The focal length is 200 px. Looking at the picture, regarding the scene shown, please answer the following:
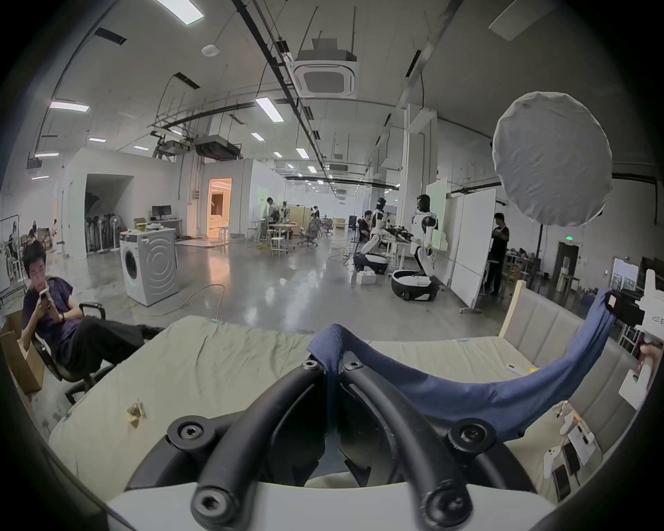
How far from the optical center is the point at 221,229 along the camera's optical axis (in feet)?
19.481

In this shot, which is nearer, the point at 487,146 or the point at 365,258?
the point at 365,258

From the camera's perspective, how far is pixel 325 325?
1994 millimetres

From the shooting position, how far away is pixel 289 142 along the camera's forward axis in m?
6.407

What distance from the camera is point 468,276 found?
2.604 m

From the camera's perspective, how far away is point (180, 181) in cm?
532.9

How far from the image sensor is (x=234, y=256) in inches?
175.98

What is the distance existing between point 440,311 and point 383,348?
1.985 m

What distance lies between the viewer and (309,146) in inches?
257.38

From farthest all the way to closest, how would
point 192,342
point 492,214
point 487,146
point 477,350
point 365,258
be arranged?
point 487,146 → point 365,258 → point 492,214 → point 477,350 → point 192,342

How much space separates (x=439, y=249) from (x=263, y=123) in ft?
22.251

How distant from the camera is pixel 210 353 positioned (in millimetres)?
691

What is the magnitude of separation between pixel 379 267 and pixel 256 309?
2588 mm

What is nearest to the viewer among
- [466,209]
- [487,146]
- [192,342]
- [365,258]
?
[192,342]

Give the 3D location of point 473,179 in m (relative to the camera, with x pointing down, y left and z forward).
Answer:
(-3.390, -5.490, 5.923)

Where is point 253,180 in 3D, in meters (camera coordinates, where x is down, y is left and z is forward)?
(-3.065, 2.818, 6.253)

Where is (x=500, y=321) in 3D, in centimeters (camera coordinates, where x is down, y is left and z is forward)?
(80.9, -247.5, 213.5)

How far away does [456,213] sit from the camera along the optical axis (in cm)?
316.3

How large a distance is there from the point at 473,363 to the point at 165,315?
261.2 cm

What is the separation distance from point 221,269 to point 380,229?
3179 mm

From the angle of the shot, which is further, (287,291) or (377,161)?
(377,161)

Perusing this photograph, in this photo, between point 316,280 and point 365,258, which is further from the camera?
point 365,258

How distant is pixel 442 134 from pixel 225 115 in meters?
7.377
